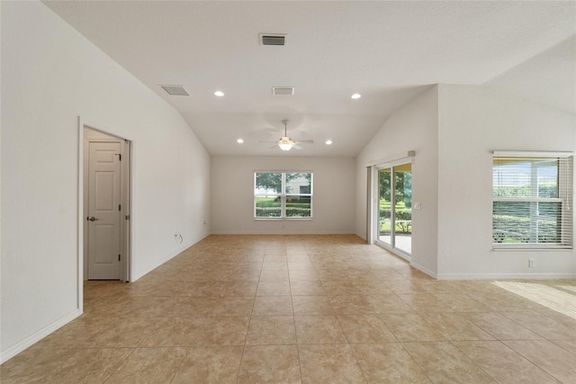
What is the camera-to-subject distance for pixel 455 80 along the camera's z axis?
3682 mm

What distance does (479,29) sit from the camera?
2494mm

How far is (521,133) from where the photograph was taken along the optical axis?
12.7 ft

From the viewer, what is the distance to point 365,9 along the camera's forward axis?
225 cm

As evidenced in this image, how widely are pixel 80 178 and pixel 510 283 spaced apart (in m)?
6.09

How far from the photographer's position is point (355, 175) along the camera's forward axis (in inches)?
316

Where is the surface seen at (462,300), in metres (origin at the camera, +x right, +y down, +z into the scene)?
(2.27, 1.41, 3.11)

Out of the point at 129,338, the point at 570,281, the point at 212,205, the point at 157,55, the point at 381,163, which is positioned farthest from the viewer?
the point at 212,205

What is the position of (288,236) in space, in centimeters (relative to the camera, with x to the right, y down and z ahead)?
(1, 144, 770)

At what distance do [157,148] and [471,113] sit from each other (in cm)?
541

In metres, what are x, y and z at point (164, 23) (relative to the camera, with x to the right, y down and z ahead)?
(-1.27, -1.72, 2.44)

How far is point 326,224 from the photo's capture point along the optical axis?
26.7ft

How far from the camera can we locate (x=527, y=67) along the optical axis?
319cm

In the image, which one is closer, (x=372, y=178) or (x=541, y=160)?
(x=541, y=160)

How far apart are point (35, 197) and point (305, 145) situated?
5925 mm

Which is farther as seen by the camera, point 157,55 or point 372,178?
point 372,178

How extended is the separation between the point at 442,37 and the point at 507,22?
1.81ft

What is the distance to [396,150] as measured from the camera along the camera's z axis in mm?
5160

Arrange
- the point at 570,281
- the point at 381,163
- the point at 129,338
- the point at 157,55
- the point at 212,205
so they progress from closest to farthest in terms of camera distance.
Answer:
the point at 129,338, the point at 157,55, the point at 570,281, the point at 381,163, the point at 212,205

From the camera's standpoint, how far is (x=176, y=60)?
3127 mm

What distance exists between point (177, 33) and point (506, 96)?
4.89 metres

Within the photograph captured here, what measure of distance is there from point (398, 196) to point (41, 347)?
235 inches

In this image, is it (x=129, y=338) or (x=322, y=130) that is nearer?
(x=129, y=338)
